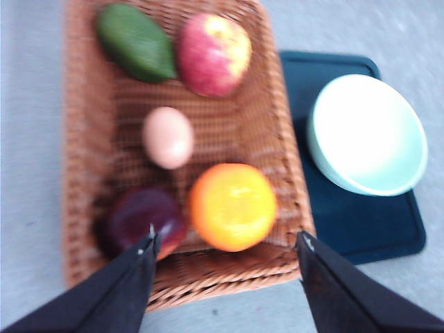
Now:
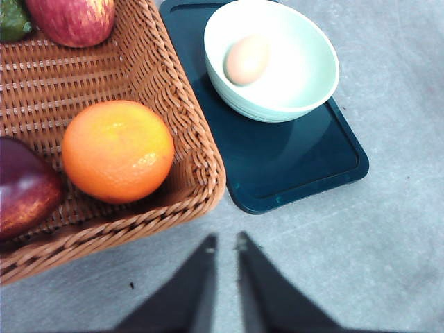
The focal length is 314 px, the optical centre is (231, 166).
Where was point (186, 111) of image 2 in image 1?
[291, 180]
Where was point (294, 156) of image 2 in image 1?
[362, 221]
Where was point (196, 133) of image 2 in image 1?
[296, 203]
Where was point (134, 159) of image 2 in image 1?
[250, 223]
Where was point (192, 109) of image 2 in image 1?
[296, 181]
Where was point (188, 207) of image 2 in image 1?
[283, 270]
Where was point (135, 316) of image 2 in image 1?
on the gripper
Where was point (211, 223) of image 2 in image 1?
hidden
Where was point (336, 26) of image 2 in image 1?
[423, 96]
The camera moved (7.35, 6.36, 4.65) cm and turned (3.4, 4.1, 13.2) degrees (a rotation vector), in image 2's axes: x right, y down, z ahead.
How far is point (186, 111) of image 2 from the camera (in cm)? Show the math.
Same point in image 1: (291, 180)
Lens distortion: small
Without the rotation = (291, 180) rotated by (-3.4, -4.1, -13.2) degrees = (272, 187)
Shift in x = 272 - 186 = 86 px
Pixels from centre = 272 - 231 = 41 px
Depth = (focal length · move right - pixels from centre · move ahead) / shift = (314 · 7.35 - 41 · 4.65) / 86 = (2307.9 - 190.65) / 86 = 2117.25 / 86 = 24.6 cm
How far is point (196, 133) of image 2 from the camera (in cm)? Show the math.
Same point in image 1: (296, 203)
Lens distortion: small
Without the rotation = (296, 203) rotated by (-3.4, -4.1, -13.2) degrees = (282, 208)
Shift in x = 282 - 196 = 86 px
Pixels from centre = 282 - 231 = 51 px
Depth = (focal length · move right - pixels from centre · move ahead) / shift = (314 · 7.35 - 51 · 4.65) / 86 = (2307.9 - 237.15) / 86 = 2070.75 / 86 = 24.1 cm
